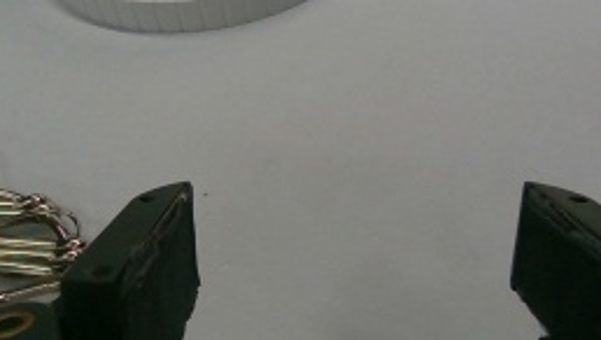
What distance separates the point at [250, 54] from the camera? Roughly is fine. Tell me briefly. Maybe 0.22 m.
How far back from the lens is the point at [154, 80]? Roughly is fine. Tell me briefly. It's roughly 0.21 m from the lens.
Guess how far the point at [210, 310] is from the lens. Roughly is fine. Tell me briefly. 0.15 m or so.
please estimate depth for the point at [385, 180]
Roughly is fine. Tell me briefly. I'd estimate 0.17 m.
